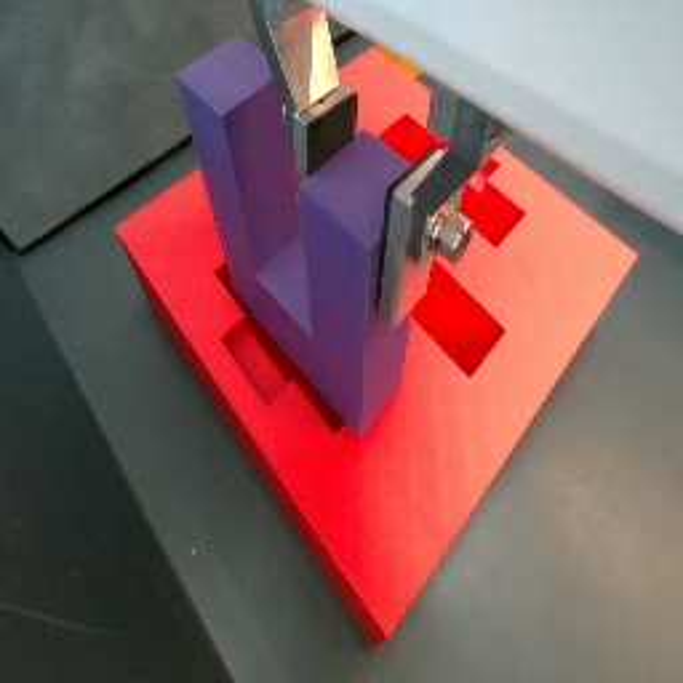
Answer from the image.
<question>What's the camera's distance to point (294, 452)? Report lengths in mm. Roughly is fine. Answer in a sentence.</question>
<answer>From the viewpoint of this photo, point (294, 452) is 199 millimetres away.</answer>
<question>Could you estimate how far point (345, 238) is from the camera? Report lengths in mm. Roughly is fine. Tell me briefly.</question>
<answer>The camera sees point (345, 238) at a depth of 126 millimetres.</answer>
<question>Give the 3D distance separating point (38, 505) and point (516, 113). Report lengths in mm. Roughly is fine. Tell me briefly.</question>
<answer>The estimated distance from point (516, 113) to point (38, 505) is 200 millimetres.</answer>
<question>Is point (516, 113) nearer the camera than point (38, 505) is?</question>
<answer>Yes.</answer>
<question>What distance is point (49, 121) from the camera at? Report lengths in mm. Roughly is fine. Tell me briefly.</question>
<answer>Judging by eye, point (49, 121) is 313 millimetres from the camera.</answer>
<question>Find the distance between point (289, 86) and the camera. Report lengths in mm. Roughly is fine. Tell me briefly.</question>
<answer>Looking through the camera, point (289, 86) is about 123 millimetres away.</answer>
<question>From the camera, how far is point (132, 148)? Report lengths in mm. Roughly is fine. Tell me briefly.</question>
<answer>In camera coordinates, point (132, 148) has a depth of 344 millimetres.</answer>
